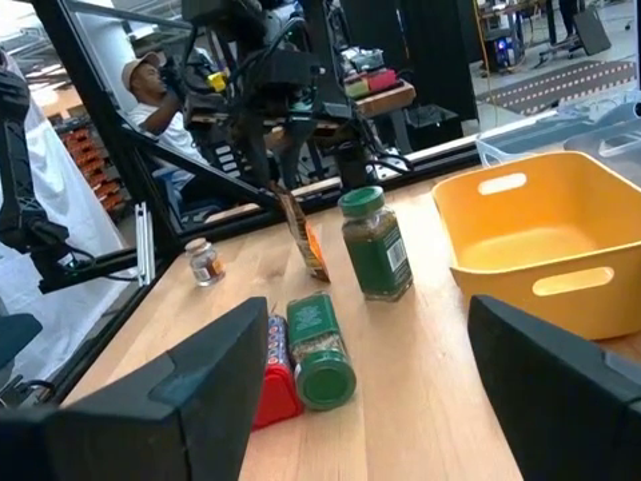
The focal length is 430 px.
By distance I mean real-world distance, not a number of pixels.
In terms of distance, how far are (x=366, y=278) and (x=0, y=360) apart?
5.519 feet

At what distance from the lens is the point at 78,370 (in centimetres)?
52.9

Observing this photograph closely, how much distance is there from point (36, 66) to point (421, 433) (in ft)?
13.903

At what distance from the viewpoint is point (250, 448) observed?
32.5 cm

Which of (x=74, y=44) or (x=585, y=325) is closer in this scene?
(x=585, y=325)

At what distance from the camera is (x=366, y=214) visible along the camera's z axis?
1.306 feet

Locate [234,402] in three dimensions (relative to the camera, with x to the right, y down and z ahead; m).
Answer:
(-0.015, 0.029, 0.077)

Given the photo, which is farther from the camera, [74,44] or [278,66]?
[74,44]

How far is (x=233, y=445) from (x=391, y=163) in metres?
0.718

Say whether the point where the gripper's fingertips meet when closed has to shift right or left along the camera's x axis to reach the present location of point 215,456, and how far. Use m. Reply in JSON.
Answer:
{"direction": "left", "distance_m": 0.029}

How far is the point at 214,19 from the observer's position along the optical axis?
42.4 cm

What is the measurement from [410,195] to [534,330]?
24.60 inches

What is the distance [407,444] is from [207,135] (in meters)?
0.363

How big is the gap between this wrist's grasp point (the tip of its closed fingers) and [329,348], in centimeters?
22.6

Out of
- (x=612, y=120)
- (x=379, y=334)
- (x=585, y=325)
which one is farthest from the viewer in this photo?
(x=612, y=120)

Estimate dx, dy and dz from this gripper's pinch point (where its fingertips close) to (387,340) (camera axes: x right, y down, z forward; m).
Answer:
(0.048, 0.070, 0.276)

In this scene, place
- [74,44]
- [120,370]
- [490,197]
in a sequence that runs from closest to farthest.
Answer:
[490,197], [120,370], [74,44]

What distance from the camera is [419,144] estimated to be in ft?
6.930

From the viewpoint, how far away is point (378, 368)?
0.356 metres

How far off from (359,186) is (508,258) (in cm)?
34.2

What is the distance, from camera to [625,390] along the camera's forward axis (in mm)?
60

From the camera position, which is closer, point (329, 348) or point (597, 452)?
point (597, 452)

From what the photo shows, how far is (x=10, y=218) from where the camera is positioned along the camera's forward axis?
67.7 cm

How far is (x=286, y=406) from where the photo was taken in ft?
1.092

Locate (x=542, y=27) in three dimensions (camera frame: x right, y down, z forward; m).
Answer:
(2.123, -2.031, 4.054)

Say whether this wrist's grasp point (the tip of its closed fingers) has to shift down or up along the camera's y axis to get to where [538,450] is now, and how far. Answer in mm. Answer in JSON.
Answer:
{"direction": "down", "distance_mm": 20}

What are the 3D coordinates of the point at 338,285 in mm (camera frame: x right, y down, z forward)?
(21, 53, 510)
